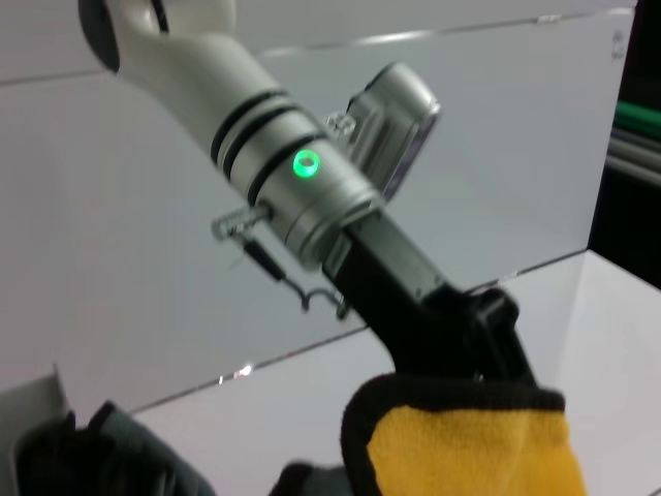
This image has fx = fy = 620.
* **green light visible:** true
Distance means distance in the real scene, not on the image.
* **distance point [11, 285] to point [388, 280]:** 51.2cm
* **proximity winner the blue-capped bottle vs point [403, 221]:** not in view
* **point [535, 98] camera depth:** 82.0cm
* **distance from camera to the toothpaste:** toothpaste not found
